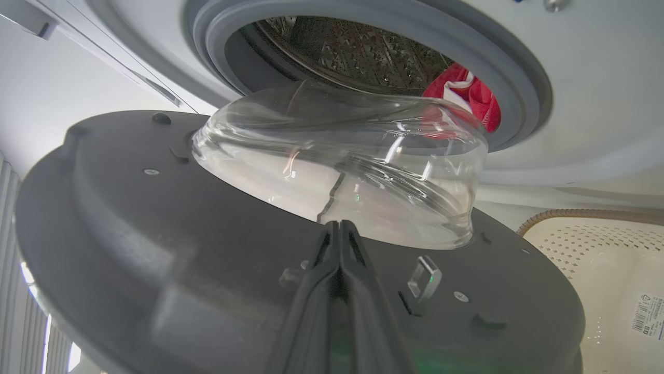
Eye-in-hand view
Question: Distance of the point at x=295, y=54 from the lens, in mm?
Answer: 296 millimetres.

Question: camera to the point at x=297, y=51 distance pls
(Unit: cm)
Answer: 29.9 centimetres.

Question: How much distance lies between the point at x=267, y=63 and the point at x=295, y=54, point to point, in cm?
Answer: 4.1 centimetres.

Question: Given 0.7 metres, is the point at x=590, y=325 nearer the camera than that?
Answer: Yes.

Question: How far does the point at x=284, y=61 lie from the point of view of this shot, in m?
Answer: 0.287 metres.

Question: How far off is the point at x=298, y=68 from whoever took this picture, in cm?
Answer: 30.9 centimetres.

